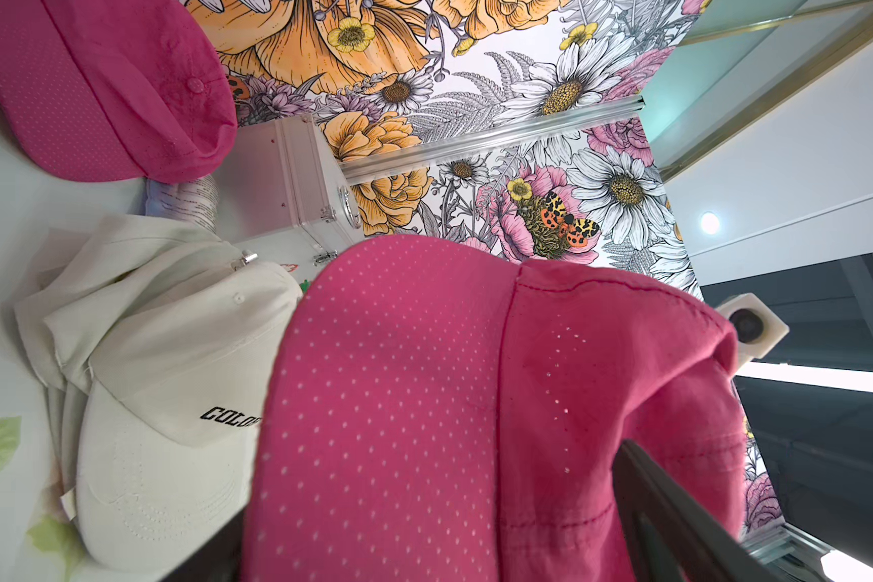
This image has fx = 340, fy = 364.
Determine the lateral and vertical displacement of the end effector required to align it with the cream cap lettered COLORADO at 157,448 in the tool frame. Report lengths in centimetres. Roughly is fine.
left: 24 cm, down: 15 cm
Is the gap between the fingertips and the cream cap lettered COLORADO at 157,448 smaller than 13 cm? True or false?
false
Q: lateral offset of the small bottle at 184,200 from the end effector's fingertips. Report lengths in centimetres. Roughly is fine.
left: 32 cm
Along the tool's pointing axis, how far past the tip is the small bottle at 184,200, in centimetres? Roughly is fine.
31 cm
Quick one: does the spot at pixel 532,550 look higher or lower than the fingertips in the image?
lower
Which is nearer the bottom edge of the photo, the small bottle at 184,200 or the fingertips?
the fingertips
